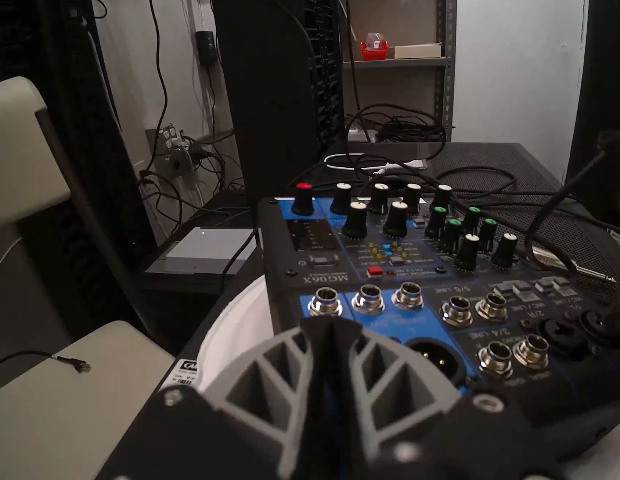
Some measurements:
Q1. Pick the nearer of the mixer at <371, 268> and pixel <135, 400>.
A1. the mixer at <371, 268>

